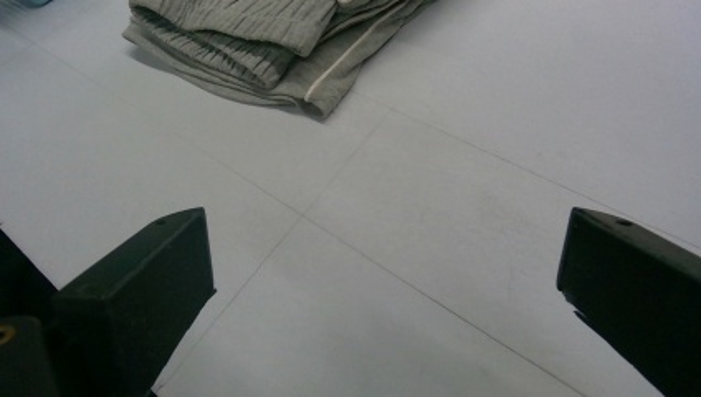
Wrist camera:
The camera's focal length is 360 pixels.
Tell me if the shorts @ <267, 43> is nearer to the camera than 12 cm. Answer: No
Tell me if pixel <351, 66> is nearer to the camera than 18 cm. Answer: No
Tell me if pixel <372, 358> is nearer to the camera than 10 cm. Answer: No
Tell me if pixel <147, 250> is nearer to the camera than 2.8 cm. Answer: No
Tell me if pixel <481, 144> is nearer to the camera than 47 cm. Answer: Yes
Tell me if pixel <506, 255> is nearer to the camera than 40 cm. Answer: Yes
